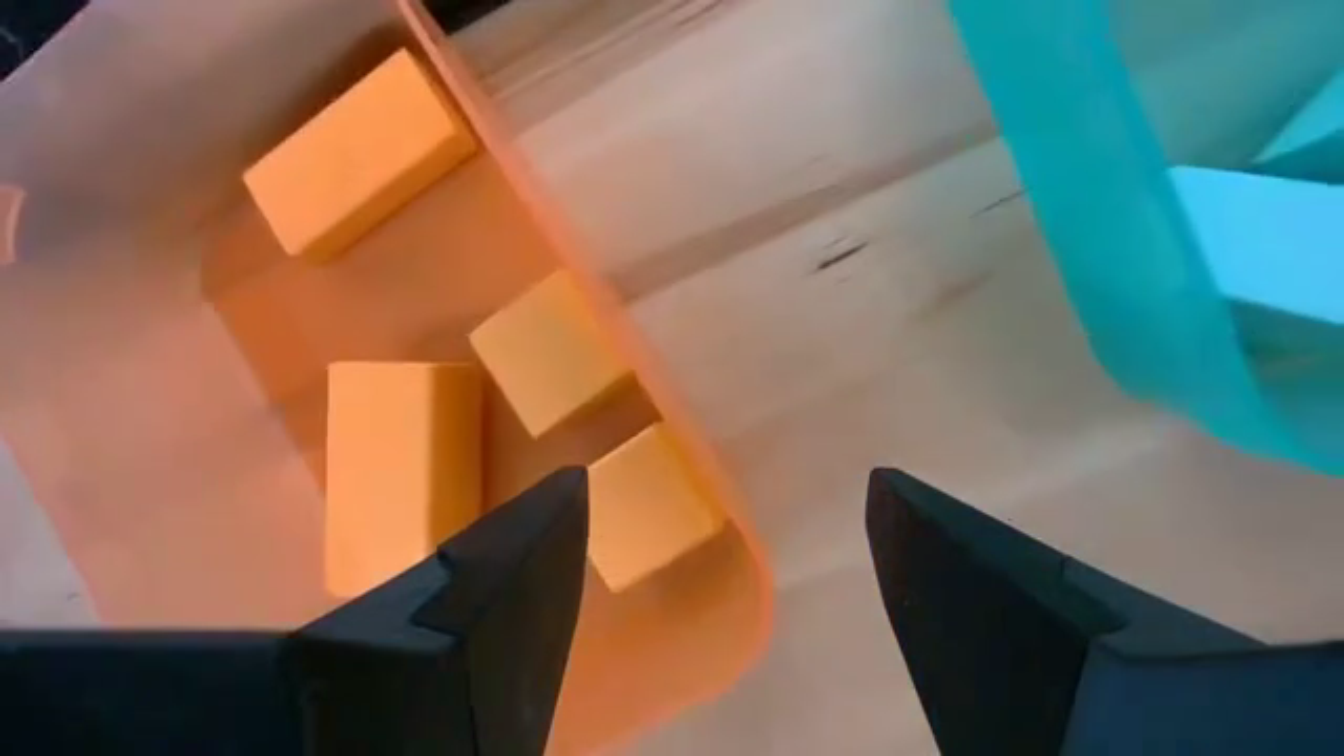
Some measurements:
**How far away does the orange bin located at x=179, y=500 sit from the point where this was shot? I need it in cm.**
The depth is 18.6 centimetres.

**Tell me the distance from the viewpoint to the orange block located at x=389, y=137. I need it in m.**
Close to 0.185 metres.

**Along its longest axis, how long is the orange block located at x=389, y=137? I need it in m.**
It's about 0.061 metres long.

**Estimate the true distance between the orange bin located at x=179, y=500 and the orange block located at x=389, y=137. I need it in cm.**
Looks like 11.6 centimetres.

